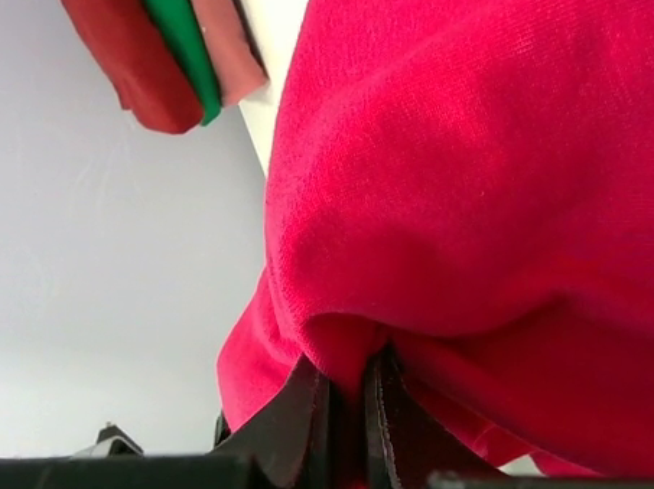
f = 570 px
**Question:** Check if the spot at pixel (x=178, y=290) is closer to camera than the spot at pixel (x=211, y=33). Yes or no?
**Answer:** no

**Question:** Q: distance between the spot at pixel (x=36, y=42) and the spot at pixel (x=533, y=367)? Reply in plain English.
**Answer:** The actual distance between the spot at pixel (x=36, y=42) and the spot at pixel (x=533, y=367) is close to 628 millimeters.

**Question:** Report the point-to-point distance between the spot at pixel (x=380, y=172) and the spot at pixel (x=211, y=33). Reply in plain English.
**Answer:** Going straight from the spot at pixel (x=380, y=172) to the spot at pixel (x=211, y=33) covers 364 millimeters.

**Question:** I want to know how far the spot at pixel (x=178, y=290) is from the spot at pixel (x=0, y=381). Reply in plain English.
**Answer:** Between the spot at pixel (x=178, y=290) and the spot at pixel (x=0, y=381), the distance is 234 millimeters.

